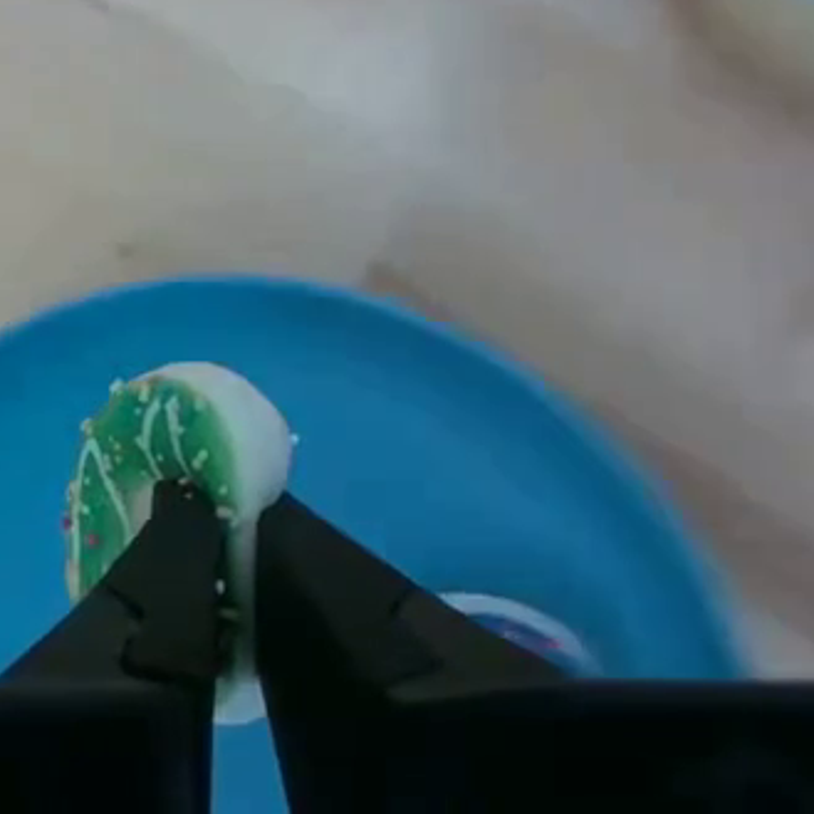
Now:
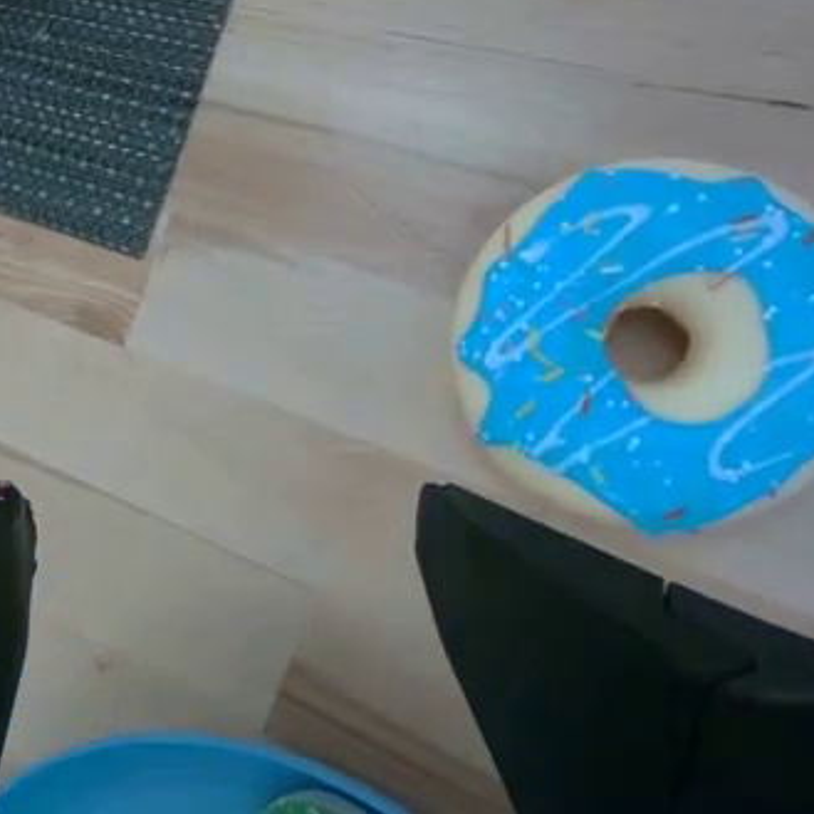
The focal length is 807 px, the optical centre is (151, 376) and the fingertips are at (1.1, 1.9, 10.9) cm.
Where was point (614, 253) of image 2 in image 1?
out of view
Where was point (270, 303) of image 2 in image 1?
out of view
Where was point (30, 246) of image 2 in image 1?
out of view
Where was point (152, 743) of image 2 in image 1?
[200, 283]
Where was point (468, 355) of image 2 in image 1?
out of view
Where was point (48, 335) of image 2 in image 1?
out of view
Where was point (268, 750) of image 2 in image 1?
[356, 294]
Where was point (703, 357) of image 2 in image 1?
out of view
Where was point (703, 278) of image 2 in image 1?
out of view
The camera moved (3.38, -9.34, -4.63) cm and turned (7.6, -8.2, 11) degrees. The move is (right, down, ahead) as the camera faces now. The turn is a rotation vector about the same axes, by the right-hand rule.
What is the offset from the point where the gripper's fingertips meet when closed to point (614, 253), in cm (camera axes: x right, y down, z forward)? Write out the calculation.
Match in image 1: out of view, so can't triangulate
Depth by eye ≈ 17.4 cm
Right of the camera = (x − centre x) × depth / focal length = (614 − 151) × 17.4 / 807 = 10.0 cm
Down from the camera = (y − centre y) × depth / focal length = (253 − 376) × 17.4 / 807 = -2.7 cm
From the fingertips = (right, down, depth) − fingertips = (10.0, -2.7, 17.4) − (1.1, 1.9, 10.9) = (8.9, -4.6, 6.5) cm
Would the fingertips close on that exact spot? no
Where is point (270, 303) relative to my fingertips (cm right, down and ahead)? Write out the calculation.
Match in image 1: out of view, so can't triangulate
Depth by eye ≈ 23.2 cm
Right of the camera = (x − centre x) × depth / focal length = (270 − 151) × 23.2 / 807 = 3.4 cm
Down from the camera = (y − centre y) × depth / focal length = (303 − 376) × 23.2 / 807 = -2.1 cm
From the fingertips = (right, down, depth) − fingertips = (3.4, -2.1, 23.2) − (1.1, 1.9, 10.9) = (2.3, -4.0, 12.3) cm
Would the fingertips close on that exact spot? no
